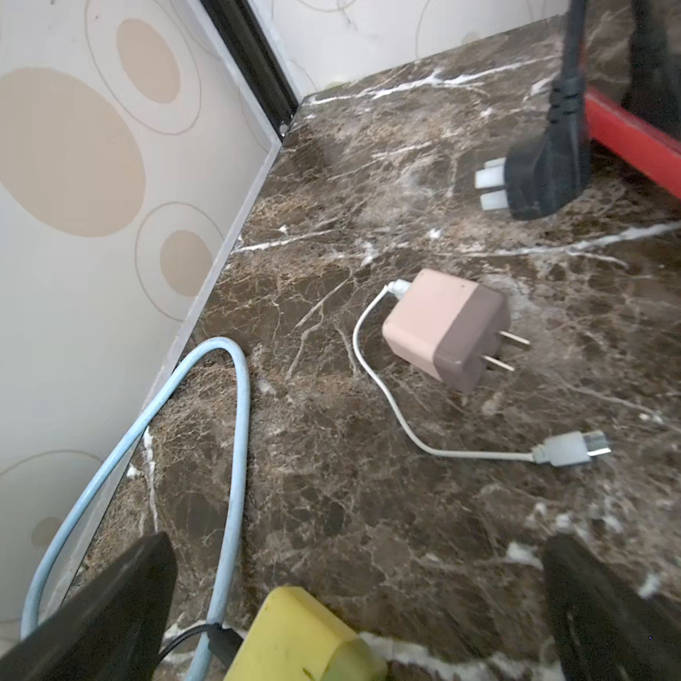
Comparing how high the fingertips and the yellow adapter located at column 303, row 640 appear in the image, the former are higher.
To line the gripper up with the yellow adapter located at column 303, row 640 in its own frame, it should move 0.7 in to the left and 2.2 in down.
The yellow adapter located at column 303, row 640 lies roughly 2.3 in from the fingertips.
